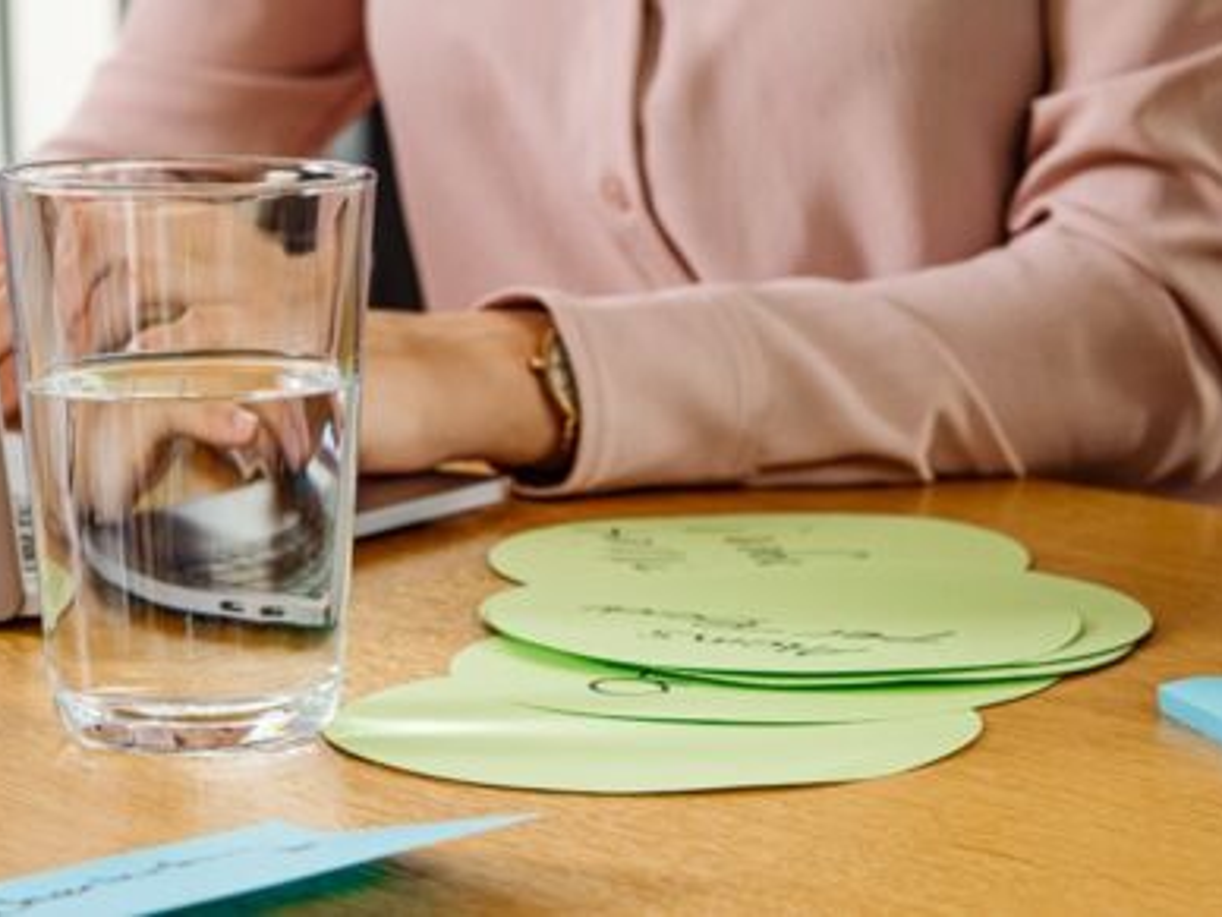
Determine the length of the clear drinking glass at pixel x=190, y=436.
119 millimetres
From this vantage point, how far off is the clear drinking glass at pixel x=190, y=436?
1052 millimetres
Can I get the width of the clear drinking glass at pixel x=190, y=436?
67 millimetres
